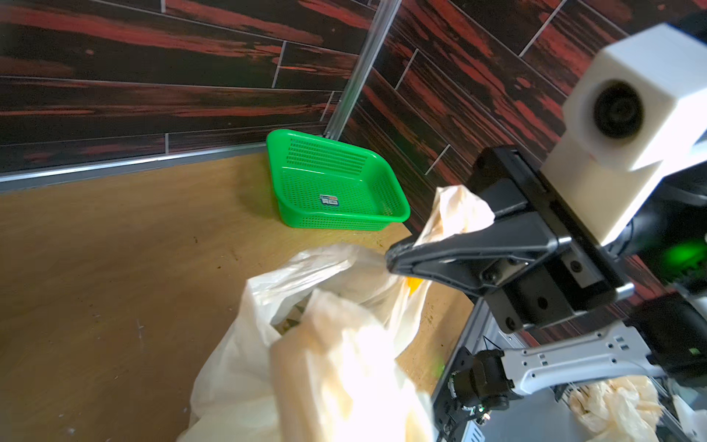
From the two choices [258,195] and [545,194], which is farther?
[258,195]

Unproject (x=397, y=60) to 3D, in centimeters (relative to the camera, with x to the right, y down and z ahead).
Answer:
(10.2, -43.9, 70.9)

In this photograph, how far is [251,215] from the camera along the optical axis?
0.55 m

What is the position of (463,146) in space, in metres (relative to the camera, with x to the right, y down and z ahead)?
(0.274, -0.196, 0.674)

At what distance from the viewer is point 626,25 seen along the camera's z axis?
1.468 feet

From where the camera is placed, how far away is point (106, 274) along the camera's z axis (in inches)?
14.71

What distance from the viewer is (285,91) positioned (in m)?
0.65

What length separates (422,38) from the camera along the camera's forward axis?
653 millimetres

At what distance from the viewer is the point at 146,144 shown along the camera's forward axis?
0.51 m

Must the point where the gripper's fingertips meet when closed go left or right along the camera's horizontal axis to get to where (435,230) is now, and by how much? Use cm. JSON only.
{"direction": "right", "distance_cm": 3.7}

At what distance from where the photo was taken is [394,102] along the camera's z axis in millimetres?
752

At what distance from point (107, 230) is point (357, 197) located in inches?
21.53

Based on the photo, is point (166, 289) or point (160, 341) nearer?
point (160, 341)

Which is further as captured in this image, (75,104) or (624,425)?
(624,425)

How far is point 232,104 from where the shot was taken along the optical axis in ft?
1.88

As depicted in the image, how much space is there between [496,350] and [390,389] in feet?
1.64

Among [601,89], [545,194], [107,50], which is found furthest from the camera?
[107,50]

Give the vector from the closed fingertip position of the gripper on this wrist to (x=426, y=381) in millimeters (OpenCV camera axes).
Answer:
(137, 264, 433)

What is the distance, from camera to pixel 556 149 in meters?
0.14

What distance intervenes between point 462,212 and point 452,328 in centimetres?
61.7

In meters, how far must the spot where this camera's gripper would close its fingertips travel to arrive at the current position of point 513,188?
0.12

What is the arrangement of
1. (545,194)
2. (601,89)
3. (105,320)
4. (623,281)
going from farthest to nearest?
(105,320) > (545,194) > (623,281) > (601,89)

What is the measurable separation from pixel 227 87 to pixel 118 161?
0.26m

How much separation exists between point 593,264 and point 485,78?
616 millimetres

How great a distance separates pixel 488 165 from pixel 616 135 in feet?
0.25

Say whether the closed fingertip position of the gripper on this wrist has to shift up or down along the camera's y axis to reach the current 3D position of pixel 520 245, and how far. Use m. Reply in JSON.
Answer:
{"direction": "up", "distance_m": 0.040}

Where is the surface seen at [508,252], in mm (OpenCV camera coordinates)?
(73, 13, 124)
